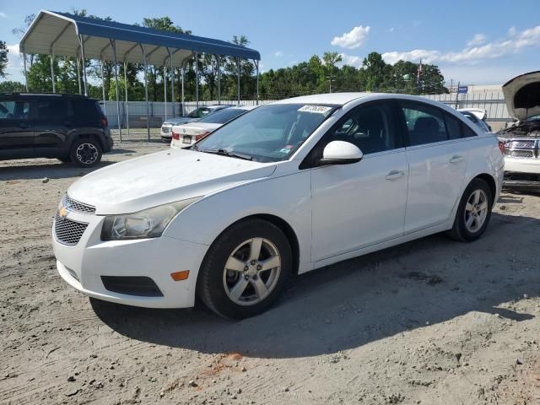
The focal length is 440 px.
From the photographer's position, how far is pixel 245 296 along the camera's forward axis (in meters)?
3.34

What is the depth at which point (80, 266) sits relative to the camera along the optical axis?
3.02 metres

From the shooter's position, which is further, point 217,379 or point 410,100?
point 410,100

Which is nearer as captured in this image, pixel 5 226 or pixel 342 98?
pixel 342 98

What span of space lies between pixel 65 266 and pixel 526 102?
29.2ft

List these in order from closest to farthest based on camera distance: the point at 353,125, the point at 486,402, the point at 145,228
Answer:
the point at 486,402 → the point at 145,228 → the point at 353,125

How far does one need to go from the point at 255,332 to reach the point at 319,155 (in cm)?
147

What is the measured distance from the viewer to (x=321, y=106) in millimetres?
4031

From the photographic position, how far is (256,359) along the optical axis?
113 inches

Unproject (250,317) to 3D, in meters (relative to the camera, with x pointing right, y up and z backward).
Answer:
(-0.15, -0.87, -3.33)

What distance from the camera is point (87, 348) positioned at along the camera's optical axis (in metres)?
2.96

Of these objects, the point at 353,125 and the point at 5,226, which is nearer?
the point at 353,125

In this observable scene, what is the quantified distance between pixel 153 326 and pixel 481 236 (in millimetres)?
4093

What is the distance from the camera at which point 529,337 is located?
10.2 ft

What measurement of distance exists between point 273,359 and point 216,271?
2.28 ft

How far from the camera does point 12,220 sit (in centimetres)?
610

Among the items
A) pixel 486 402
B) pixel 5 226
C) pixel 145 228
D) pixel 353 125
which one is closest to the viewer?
pixel 486 402

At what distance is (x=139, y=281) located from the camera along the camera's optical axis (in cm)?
296

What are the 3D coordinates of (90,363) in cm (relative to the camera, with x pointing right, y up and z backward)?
(-114, -102, -280)

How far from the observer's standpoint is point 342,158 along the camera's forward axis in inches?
135

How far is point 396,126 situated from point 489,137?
1.68 meters

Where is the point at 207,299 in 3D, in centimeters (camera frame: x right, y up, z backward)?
(-44, -69, -310)

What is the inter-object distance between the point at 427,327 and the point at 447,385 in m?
0.68
